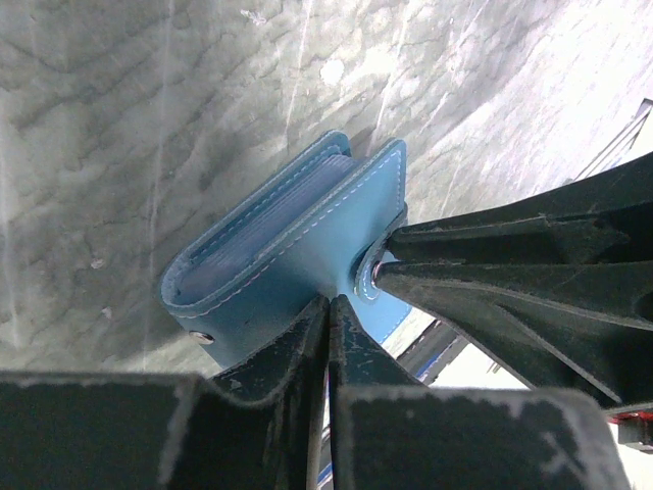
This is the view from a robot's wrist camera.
Distance of the point at <269, 321> from the lens (mm)?
127 mm
How far is the point at <148, 317> from me, looking through this camera (mm)?
120 mm
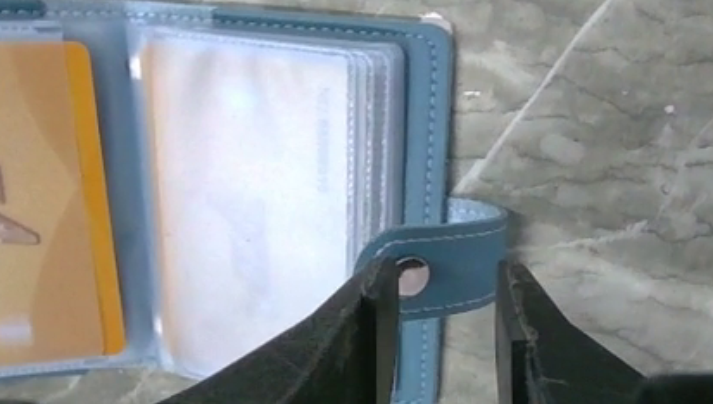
Distance of the point at <195, 209> from the lens (mm)?
200 mm
How far is the point at <321, 57> from me, looking through this camera (mm)?
173 mm
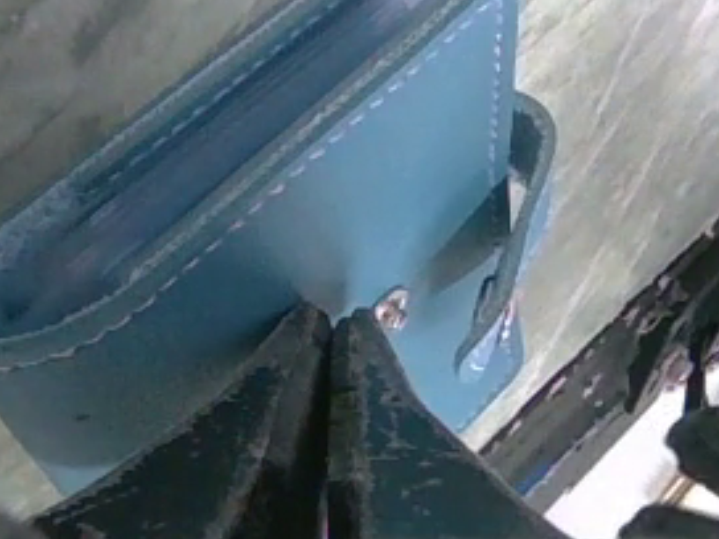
Distance of the point at <421, 389> from the lens (mm)?
175 mm
How far is the point at <27, 154> from me, looking through this camera (mm)?
115 mm
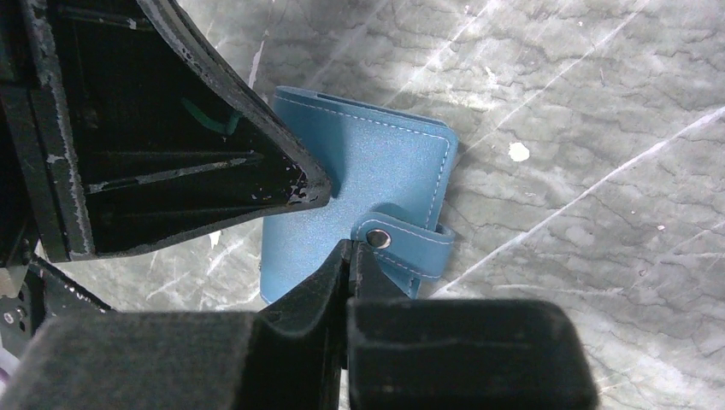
Distance of the point at <414, 286> from the lens (mm)?
154 mm
How far is the point at <102, 26> from me, looking through this camera (mm)?
77 mm
